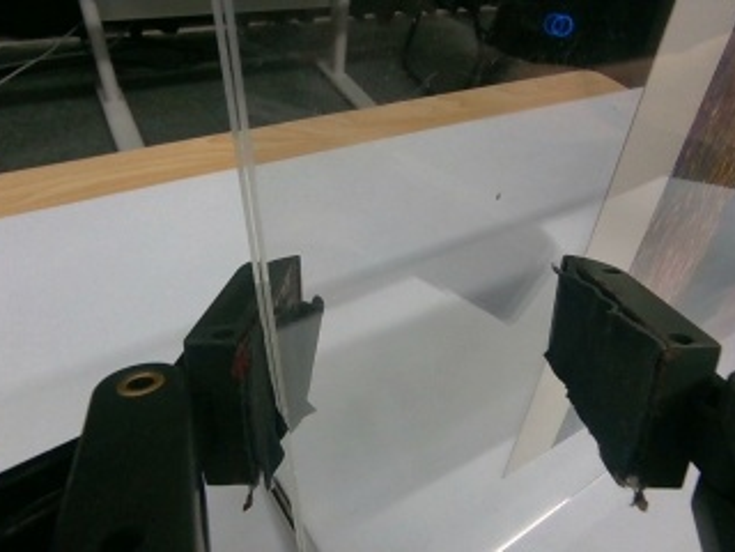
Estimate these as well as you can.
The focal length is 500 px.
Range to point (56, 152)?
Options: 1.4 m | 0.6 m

1.4 m

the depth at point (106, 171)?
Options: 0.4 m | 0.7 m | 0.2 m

0.4 m

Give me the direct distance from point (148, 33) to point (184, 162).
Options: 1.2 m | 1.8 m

1.8 m

